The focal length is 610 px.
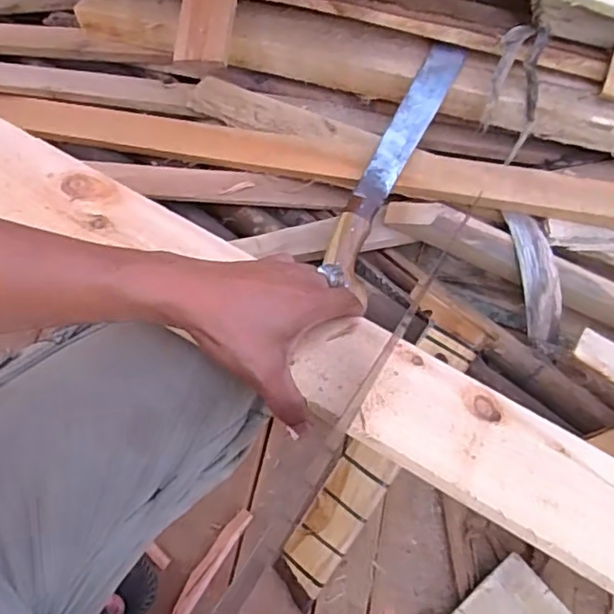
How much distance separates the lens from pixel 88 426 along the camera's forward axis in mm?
403

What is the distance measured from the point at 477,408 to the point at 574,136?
466 mm

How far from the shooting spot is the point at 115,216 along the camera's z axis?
1.541 feet

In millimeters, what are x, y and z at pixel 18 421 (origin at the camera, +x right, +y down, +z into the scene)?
(-187, 74, 398)

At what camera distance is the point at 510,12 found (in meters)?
0.829

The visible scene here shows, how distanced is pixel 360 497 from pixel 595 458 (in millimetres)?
252

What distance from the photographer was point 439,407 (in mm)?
423

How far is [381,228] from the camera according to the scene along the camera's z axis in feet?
2.303

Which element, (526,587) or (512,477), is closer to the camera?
(512,477)

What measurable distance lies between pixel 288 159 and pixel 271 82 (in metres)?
0.162

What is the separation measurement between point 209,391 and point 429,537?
0.354 meters

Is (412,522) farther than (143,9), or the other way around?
(143,9)

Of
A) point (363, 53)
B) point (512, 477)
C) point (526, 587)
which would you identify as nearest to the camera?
point (512, 477)

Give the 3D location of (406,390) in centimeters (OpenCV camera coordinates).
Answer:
(6.9, 5.8, 42.5)

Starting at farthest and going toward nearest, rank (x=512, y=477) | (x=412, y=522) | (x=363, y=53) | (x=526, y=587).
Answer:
(x=363, y=53) > (x=412, y=522) > (x=526, y=587) > (x=512, y=477)

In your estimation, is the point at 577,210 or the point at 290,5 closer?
the point at 577,210

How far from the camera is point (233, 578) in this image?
0.640 meters

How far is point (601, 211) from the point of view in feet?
2.137

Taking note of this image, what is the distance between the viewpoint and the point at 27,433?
395 mm

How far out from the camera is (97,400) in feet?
1.338

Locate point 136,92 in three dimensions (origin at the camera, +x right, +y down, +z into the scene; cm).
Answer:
(-22.7, -28.5, 81.5)

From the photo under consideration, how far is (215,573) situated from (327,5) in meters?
0.673

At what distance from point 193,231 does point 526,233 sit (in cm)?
37.9
